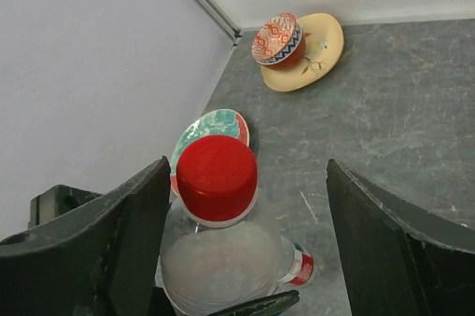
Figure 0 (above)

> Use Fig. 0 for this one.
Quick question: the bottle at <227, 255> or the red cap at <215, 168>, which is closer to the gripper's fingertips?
The red cap
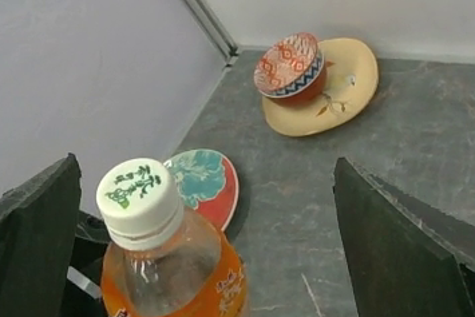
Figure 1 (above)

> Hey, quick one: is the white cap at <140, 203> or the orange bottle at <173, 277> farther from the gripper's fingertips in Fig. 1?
The orange bottle
